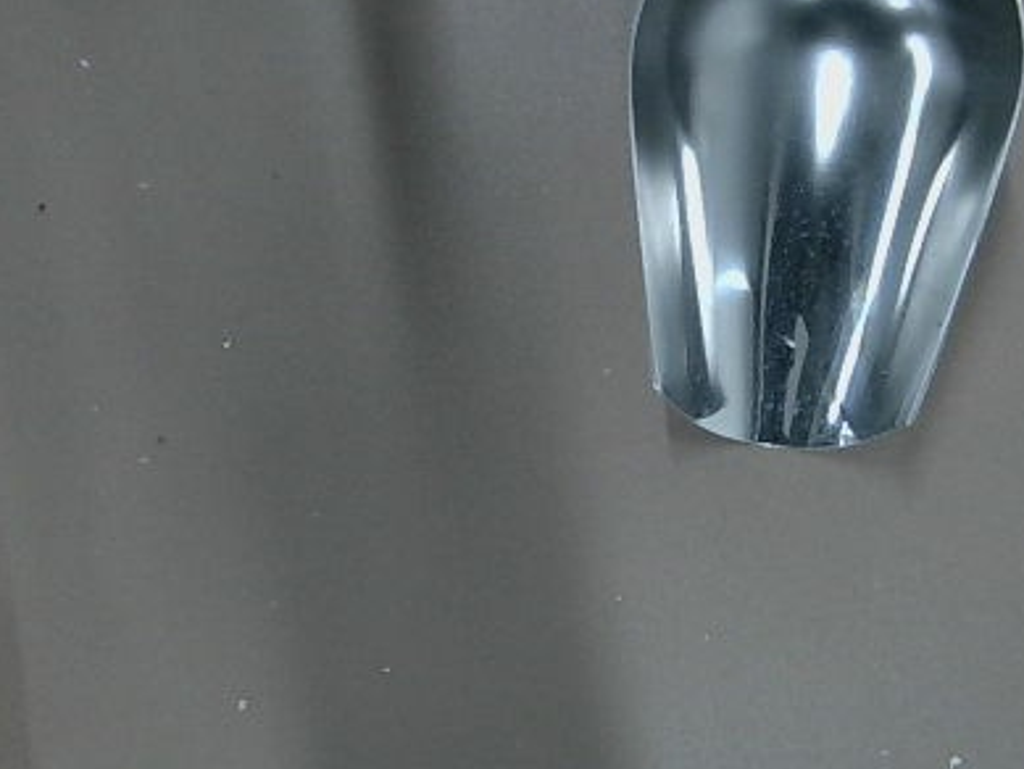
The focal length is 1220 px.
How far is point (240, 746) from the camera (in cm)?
34.6
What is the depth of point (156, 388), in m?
0.35
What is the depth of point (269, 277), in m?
0.34
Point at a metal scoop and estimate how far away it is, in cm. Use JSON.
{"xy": [830, 180], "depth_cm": 30.9}
